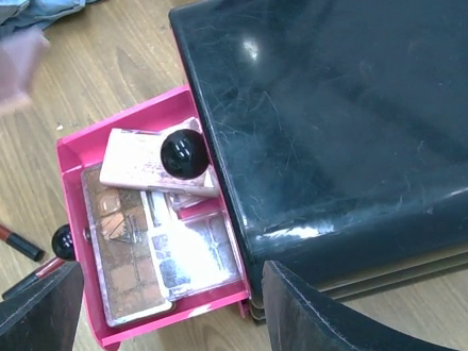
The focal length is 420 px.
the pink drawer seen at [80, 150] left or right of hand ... left
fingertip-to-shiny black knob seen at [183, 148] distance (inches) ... 4
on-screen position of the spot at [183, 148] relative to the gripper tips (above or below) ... above
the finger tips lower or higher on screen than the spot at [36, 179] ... lower
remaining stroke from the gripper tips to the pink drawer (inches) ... 8
